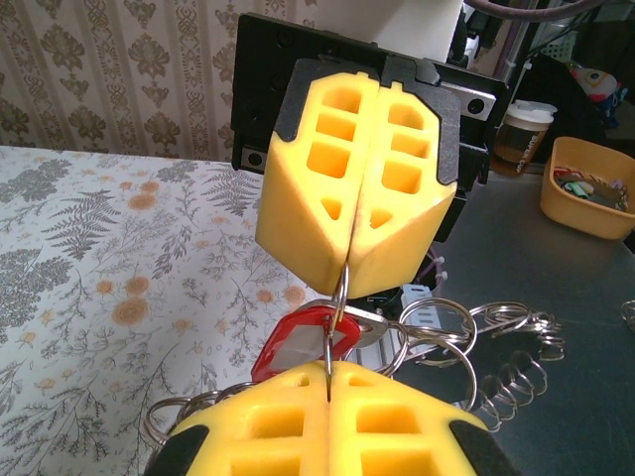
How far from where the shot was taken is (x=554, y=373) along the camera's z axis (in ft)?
1.513

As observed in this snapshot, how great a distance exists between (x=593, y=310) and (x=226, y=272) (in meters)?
0.516

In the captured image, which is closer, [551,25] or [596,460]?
[596,460]

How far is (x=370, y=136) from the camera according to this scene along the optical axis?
10.4 centimetres

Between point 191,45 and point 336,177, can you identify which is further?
point 191,45

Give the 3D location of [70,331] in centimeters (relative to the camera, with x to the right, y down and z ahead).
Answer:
(-28.6, 10.7, 43.8)

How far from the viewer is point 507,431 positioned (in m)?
0.406

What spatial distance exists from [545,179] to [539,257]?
0.178m

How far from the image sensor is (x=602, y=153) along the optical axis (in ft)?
2.545

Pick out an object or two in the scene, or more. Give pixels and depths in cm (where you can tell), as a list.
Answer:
- yellow bowl (590, 188): 74.5 cm
- red-headed key (298, 347): 10.9 cm
- cup (524, 129): 71.9 cm
- keyring (337, 301)

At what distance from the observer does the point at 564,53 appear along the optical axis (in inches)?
47.38

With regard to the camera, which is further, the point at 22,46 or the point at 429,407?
the point at 22,46

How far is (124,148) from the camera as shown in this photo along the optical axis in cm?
77.6

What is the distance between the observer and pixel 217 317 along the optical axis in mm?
473

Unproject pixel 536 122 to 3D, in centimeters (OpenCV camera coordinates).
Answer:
(39.8, -21.5, 70.7)

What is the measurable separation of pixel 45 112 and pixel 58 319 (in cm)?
48.1

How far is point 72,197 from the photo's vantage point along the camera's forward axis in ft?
1.992

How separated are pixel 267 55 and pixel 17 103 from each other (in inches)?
32.05
